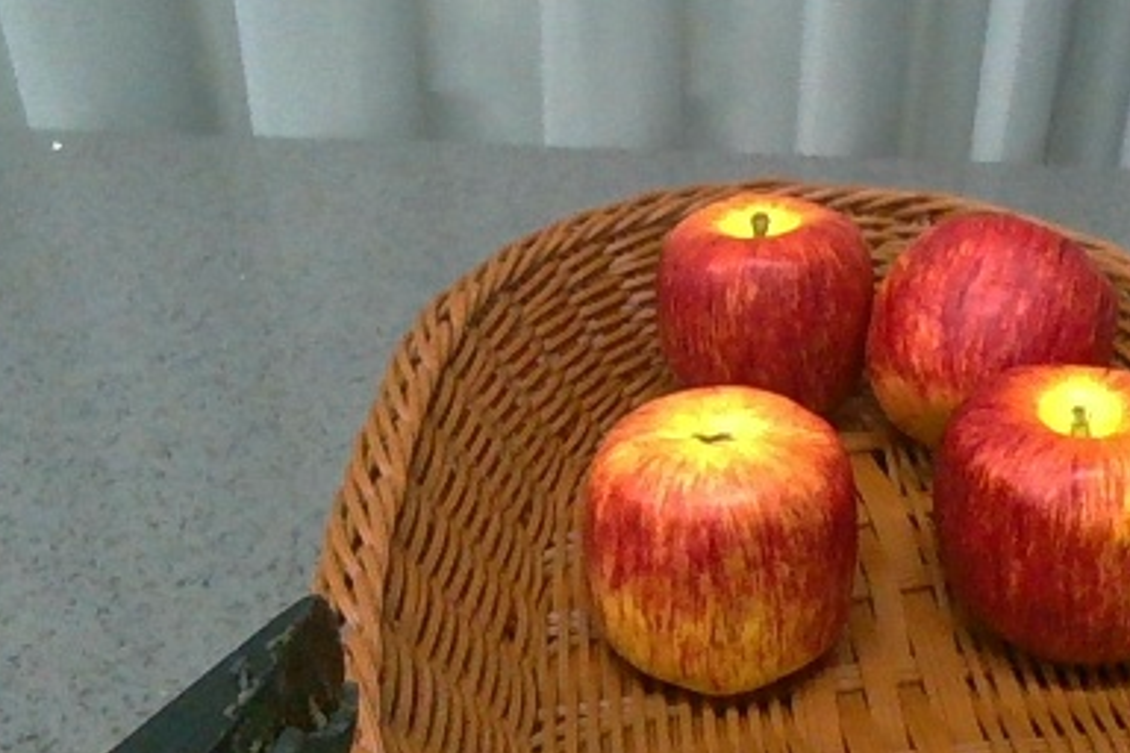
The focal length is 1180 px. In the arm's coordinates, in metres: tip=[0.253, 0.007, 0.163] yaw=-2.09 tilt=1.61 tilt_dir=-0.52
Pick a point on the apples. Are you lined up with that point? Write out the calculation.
Apples: pixel (716, 536)
Where the gripper would land if lowered vertically: below the image
Error right in the image ≈ -0.005 m
Error up in the image ≈ 0.125 m
Image right, in the arm's axes = (cos(yaw), sin(yaw)) = (cos(-2.09), sin(-2.09)) = (-0.496, -0.868)
Image up, in the arm's axes = (-sin(yaw), cos(yaw)) = (0.868, -0.496)
Move = error right × image right + error up × image up = -0.005 × (-0.496, -0.868) + 0.125 × (0.868, -0.496) = (0.111, -0.058) m
Target = tip + move = (0.253, 0.007) + (0.111, -0.058) = (0.364, -0.051) m
Distance to move = √(0.111² + (-0.058)²) = 0.125 m
Lined up (within 0.02 m)? 0.125 ≥ 0.02, so no
